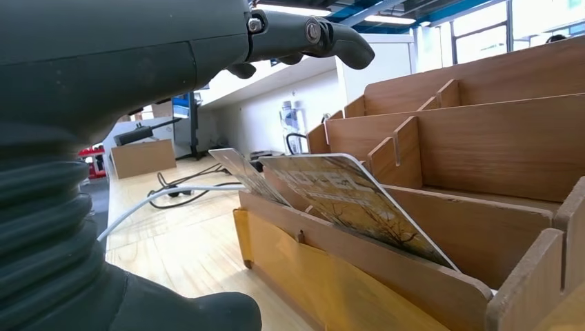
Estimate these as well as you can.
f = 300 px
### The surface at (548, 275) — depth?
Approximately 73mm.

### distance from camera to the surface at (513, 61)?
Approximately 172mm.

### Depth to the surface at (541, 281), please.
Approximately 72mm.

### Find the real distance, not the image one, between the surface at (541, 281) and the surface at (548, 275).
Approximately 3mm.

